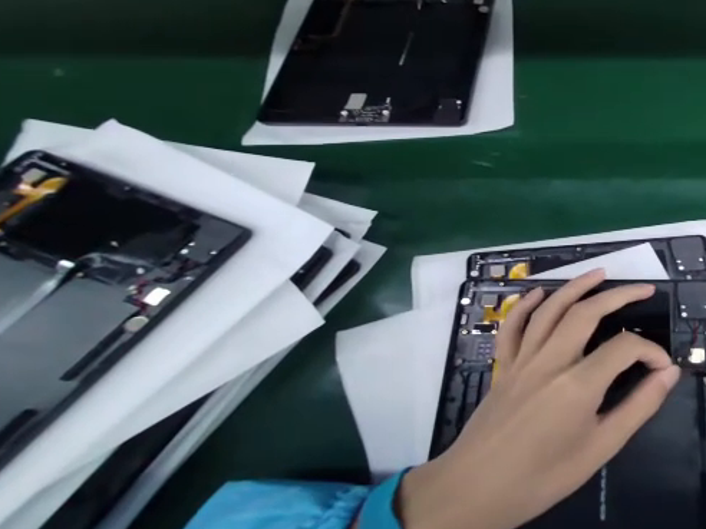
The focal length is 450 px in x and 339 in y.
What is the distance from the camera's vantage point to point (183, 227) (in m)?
0.357

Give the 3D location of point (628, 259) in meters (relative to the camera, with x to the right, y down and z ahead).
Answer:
(0.148, 0.004, 0.255)

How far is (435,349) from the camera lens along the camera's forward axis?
298 mm

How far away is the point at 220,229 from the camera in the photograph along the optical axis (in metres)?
0.339

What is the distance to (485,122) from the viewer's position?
340 millimetres

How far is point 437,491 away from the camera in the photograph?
225mm

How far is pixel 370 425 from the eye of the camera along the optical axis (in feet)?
1.028

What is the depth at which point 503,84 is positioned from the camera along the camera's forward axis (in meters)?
0.341

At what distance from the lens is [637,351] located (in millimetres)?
204

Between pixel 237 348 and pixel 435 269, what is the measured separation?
4.10 inches

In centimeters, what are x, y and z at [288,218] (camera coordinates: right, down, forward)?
(-3.4, -3.6, 32.6)

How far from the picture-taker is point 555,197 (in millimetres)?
295

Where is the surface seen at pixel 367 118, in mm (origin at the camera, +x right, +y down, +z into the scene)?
(1, -148, 392)

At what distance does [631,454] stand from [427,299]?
0.167 m
